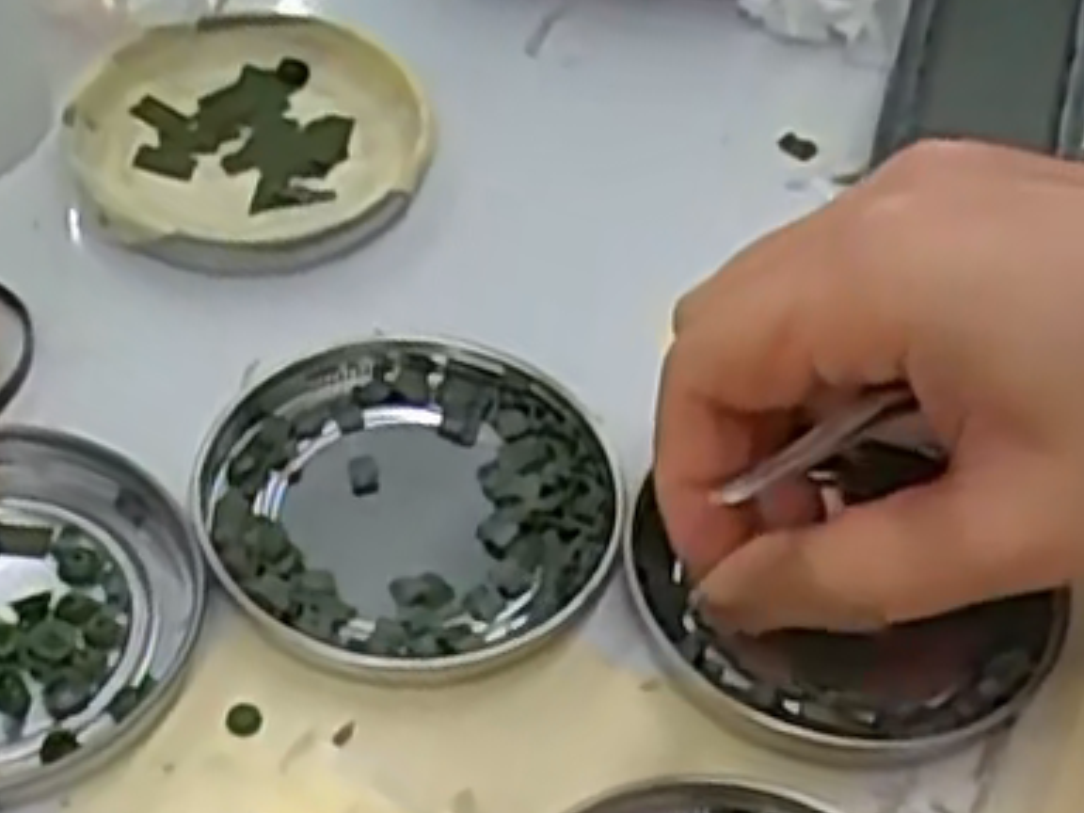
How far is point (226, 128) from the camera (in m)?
0.364
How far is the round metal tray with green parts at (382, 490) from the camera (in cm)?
31.2
